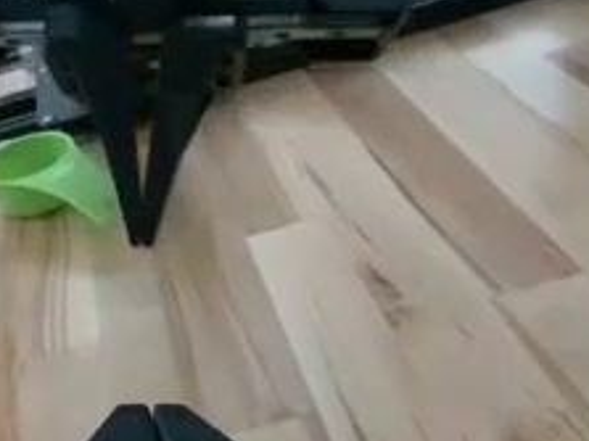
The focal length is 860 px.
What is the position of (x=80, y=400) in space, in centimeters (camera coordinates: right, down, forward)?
(-9.9, 8.4, 39.1)

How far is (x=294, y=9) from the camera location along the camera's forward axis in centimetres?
31.9

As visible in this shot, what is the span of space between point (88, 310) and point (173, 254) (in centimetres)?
6.0

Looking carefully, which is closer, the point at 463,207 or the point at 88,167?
the point at 463,207

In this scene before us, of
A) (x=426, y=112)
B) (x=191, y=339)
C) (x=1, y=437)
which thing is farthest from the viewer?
(x=426, y=112)

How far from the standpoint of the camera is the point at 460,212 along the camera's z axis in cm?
47.7

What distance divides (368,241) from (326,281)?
0.038 m

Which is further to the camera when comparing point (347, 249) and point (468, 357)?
point (347, 249)

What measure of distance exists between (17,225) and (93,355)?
16.3 centimetres

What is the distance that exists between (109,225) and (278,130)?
136mm

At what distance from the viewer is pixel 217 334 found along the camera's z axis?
1.380 ft

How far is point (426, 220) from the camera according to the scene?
0.476 metres

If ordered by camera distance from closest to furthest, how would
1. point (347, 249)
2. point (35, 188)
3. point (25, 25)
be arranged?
1. point (25, 25)
2. point (347, 249)
3. point (35, 188)

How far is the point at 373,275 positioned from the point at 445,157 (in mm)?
113

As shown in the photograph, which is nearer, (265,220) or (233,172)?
(265,220)

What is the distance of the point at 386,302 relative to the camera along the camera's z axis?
42.3 cm

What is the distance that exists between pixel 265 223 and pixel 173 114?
0.644ft

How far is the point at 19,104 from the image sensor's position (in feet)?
2.221

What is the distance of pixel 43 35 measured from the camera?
0.300 m

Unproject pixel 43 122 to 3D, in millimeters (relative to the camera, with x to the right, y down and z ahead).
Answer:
(-184, -74, 619)

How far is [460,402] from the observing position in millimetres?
363

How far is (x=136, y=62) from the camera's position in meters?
0.319

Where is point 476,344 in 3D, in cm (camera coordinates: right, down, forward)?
(7.5, 5.4, 39.1)
